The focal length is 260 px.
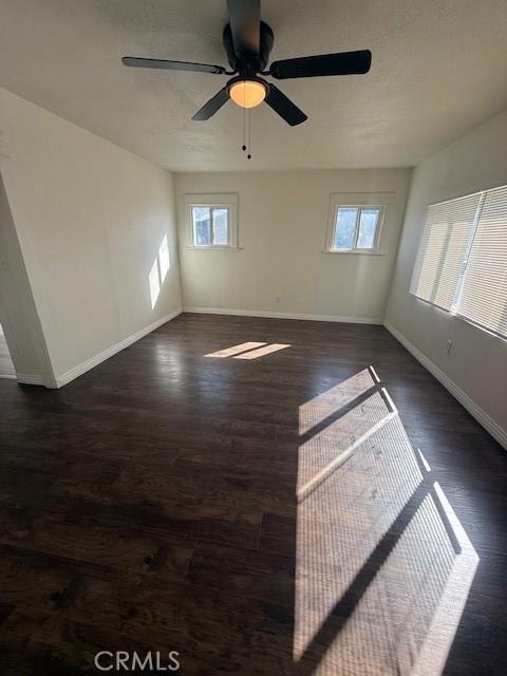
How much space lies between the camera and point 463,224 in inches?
107

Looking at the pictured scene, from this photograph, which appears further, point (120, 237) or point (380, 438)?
point (120, 237)

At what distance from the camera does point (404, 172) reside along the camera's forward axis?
157 inches

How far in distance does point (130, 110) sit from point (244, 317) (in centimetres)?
332

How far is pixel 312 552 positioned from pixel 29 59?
10.9 ft

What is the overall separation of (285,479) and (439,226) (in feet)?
11.0

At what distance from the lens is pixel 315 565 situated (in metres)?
1.24

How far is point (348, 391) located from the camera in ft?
8.77

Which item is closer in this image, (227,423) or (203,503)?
(203,503)

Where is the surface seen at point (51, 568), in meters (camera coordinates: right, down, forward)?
(-0.92, 1.05, 1.20)

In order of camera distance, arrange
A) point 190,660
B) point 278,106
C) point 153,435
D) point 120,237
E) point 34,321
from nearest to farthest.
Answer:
point 190,660 < point 278,106 < point 153,435 < point 34,321 < point 120,237

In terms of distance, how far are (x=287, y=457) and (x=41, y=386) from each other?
252 centimetres

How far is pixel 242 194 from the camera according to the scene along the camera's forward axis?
4512mm

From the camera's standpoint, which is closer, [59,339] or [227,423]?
[227,423]

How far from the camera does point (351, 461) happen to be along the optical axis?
1.83 metres

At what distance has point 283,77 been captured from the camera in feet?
4.50

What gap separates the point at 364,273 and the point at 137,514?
4.54 m

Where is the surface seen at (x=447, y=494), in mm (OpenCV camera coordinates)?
(1178, 954, 1606)

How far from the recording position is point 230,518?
4.71 feet

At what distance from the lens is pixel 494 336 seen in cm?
219

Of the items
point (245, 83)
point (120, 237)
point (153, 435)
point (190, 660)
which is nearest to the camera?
point (190, 660)

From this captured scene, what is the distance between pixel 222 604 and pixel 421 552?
980 millimetres

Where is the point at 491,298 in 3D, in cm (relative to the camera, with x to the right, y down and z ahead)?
(204, -34, 226)
